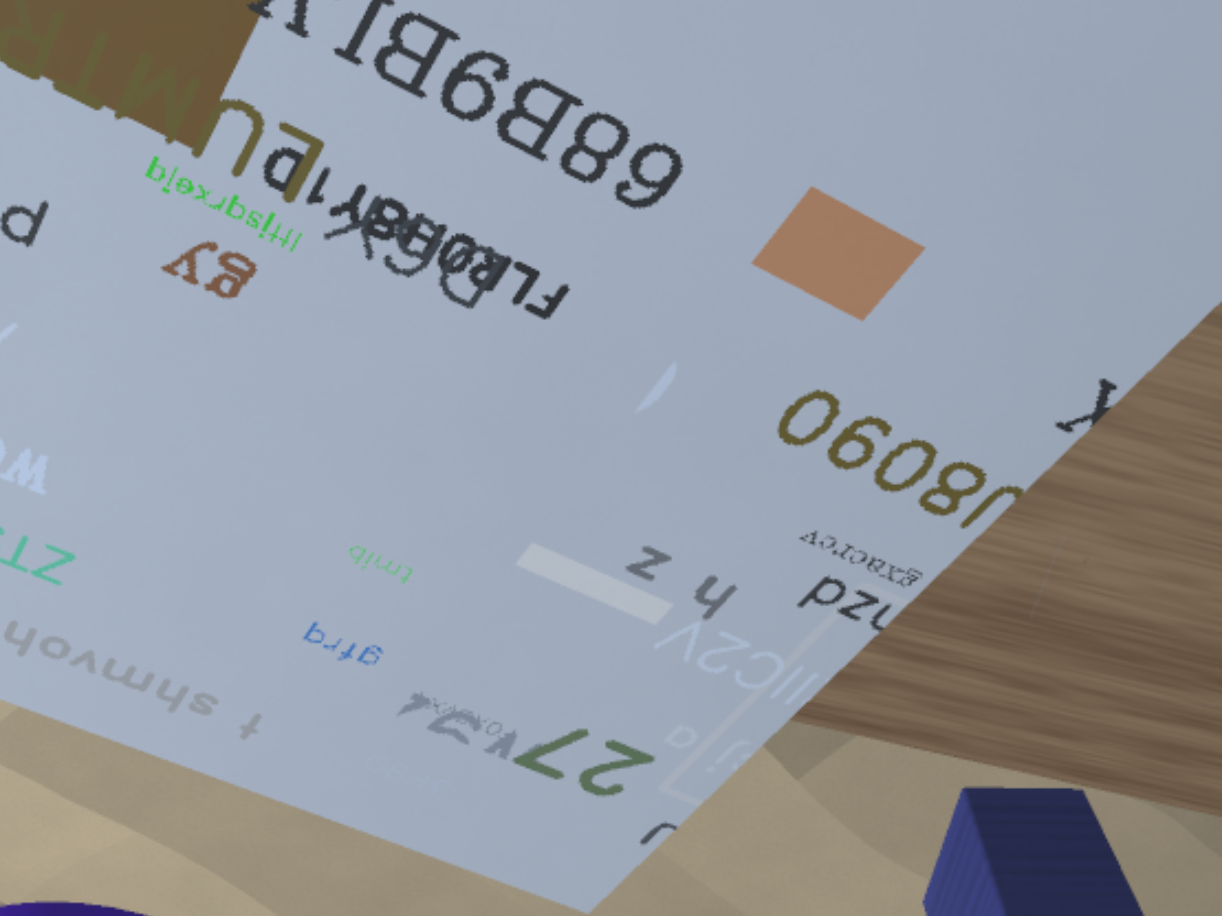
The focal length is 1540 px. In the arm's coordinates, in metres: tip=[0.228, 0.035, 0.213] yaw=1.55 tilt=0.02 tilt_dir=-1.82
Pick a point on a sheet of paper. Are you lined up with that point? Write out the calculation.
Sheet of paper: at (463, 333)
Where the gripper would land: (469, 152)
Offset right in the picture ≈ 0.000 m
Offset up in the picture ≈ -0.033 m
Picture right, in the arm's axes = (cos(yaw), sin(yaw)) = (cos(1.55), sin(1.55)) = (0.021, 1.000)
Picture up, in the arm's axes = (-sin(yaw), cos(yaw)) = (-1.000, 0.021)
Move = offset right × picture right + offset up × picture up = 0.000 × (0.021, 1.000) + (-0.033) × (-1.000, 0.021) = (0.033, -0.001) m
New position = tip + move = (0.228, 0.035) + (0.033, -0.001) = (0.261, 0.034) m
Distance to move = √(0.033² + (-0.001)²) = 0.033 m
Lined up (within 0.02 m)? 0.033 ≥ 0.02, so no
